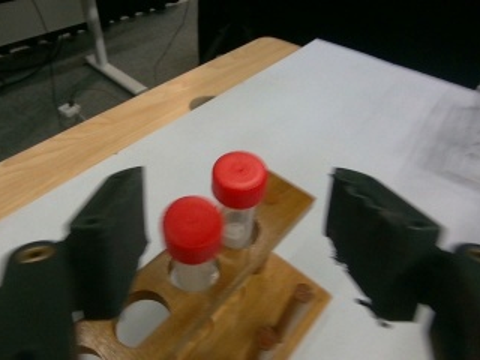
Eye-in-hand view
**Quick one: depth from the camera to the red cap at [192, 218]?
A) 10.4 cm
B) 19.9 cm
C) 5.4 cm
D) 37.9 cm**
A)

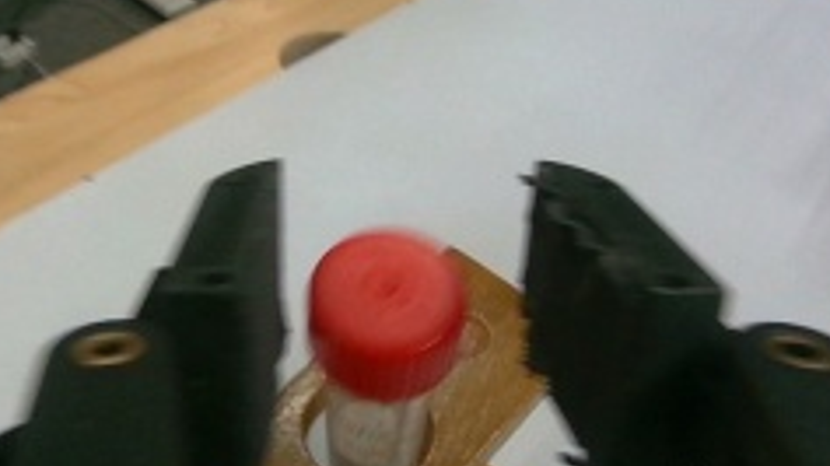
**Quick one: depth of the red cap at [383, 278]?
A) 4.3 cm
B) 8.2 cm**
B)

